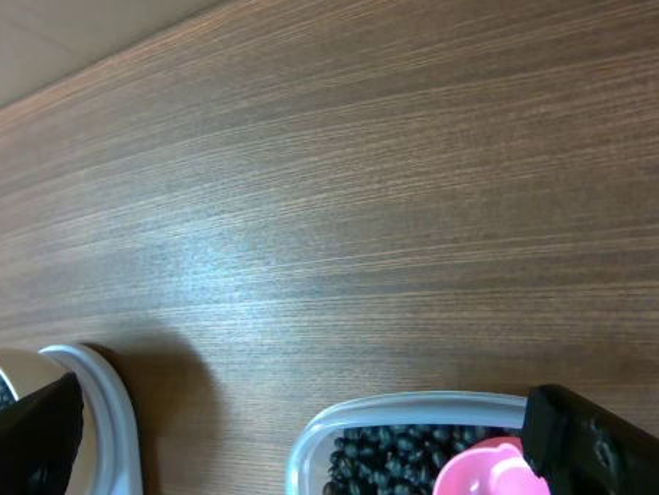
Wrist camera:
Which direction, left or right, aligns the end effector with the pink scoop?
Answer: right
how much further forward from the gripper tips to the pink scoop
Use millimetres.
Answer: 79
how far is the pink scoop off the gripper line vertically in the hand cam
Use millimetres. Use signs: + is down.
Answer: +119
